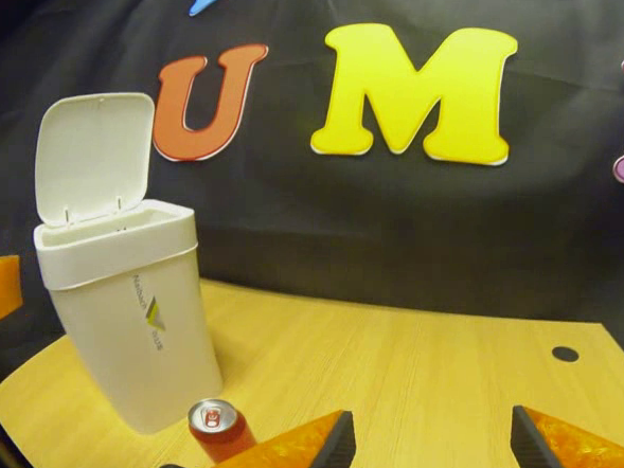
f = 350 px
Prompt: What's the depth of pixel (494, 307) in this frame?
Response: Approximately 60.7 centimeters.

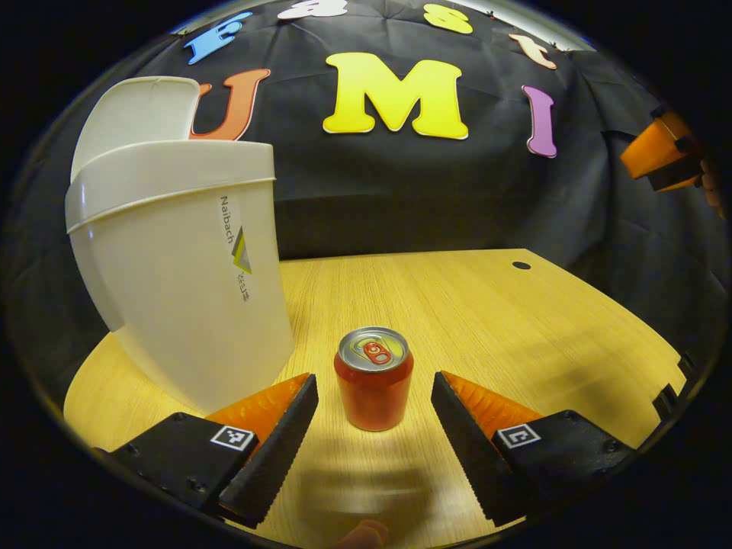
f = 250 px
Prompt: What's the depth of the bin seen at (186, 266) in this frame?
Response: Approximately 14.0 centimeters.

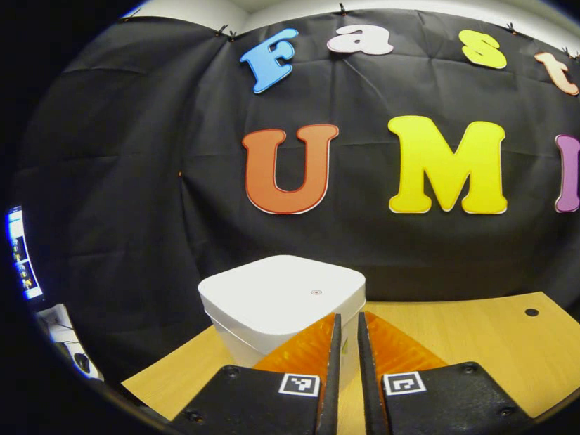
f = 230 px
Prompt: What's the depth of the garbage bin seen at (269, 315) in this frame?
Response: Approximately 22.3 centimeters.

